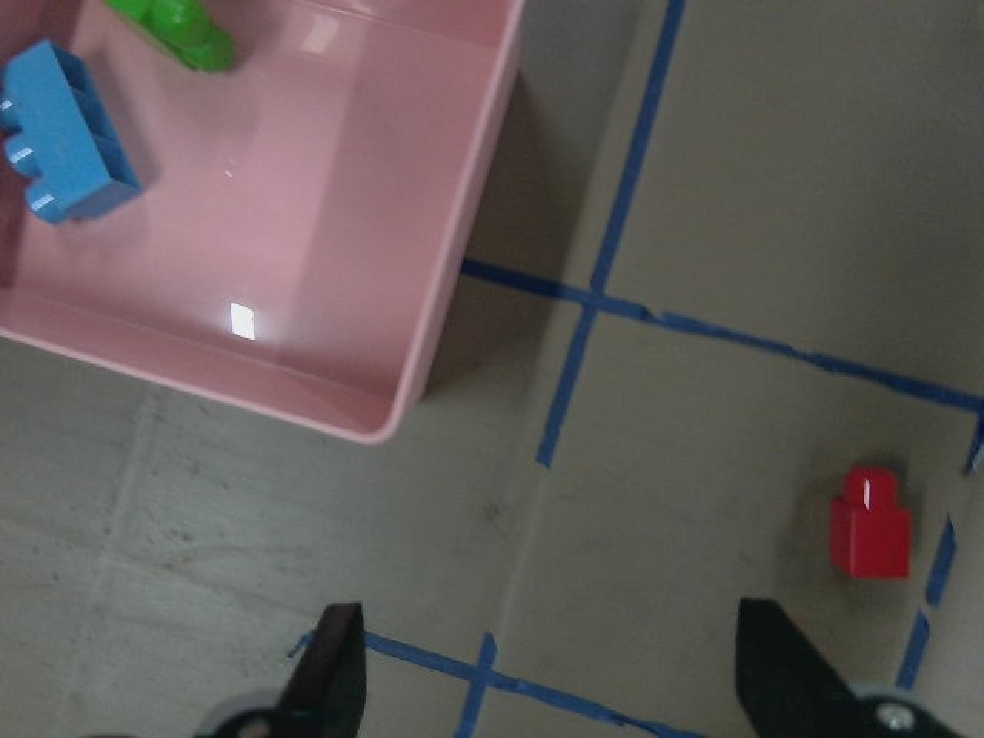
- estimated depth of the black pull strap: Black pull strap not visible
